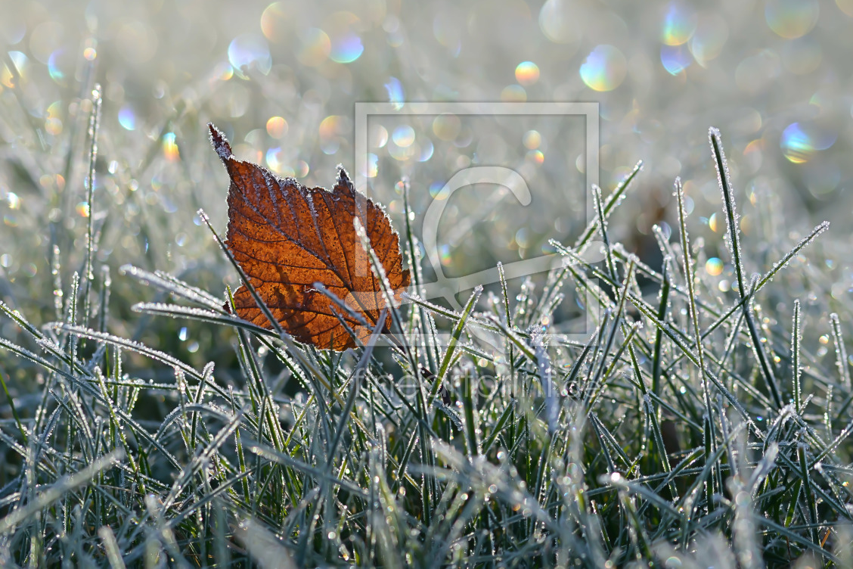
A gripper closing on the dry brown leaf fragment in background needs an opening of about 37 millimetres.
